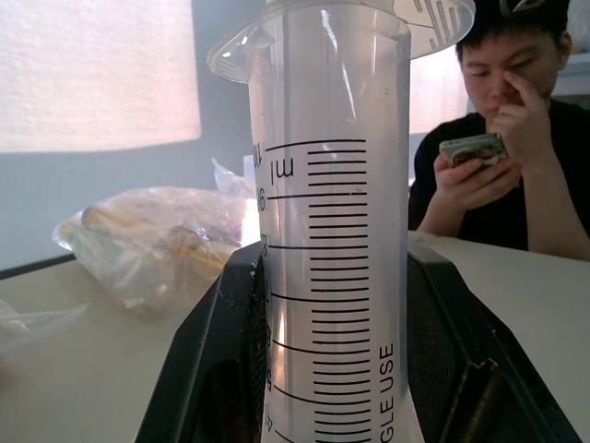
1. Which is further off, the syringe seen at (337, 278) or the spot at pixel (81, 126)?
The spot at pixel (81, 126).
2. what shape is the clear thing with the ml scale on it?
a cylinder
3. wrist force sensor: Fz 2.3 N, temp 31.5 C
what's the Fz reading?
2.3 N
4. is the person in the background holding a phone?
yes
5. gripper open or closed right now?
closed around the syringe
